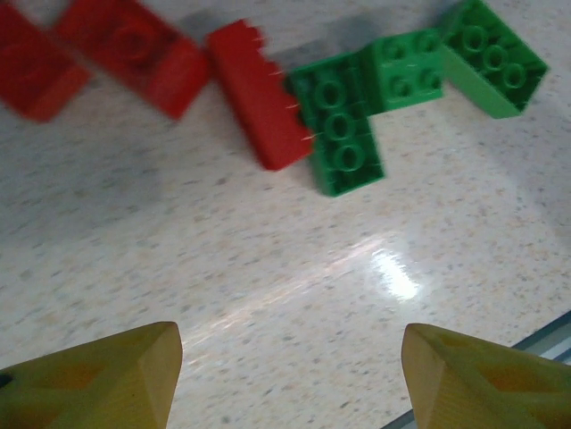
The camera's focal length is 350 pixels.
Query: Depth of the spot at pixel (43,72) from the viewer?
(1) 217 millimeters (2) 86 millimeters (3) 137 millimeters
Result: 3
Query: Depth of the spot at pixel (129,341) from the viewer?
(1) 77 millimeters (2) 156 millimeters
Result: 1
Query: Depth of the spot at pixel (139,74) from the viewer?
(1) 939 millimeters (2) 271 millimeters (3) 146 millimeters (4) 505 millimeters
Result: 3
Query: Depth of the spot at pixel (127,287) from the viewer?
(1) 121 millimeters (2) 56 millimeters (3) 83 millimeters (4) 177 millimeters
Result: 4
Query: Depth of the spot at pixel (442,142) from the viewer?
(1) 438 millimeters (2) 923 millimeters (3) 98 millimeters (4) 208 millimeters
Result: 4
